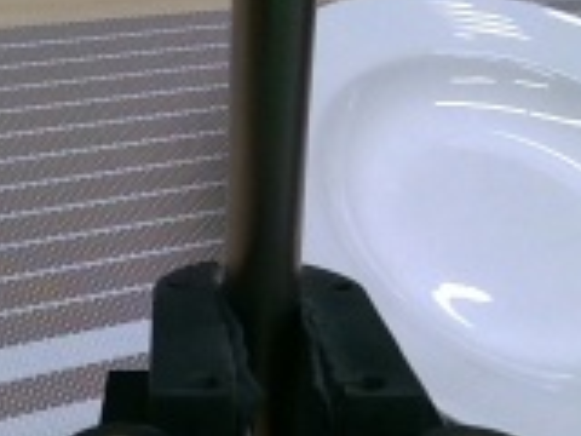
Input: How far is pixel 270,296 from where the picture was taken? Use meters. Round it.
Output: 0.09 m.
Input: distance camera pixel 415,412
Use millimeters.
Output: 77 mm.
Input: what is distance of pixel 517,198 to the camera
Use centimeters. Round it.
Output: 30 cm.
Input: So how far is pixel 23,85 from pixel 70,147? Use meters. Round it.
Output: 0.04 m.
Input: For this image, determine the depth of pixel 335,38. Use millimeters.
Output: 301 mm.
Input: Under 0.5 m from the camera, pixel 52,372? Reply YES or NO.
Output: YES.
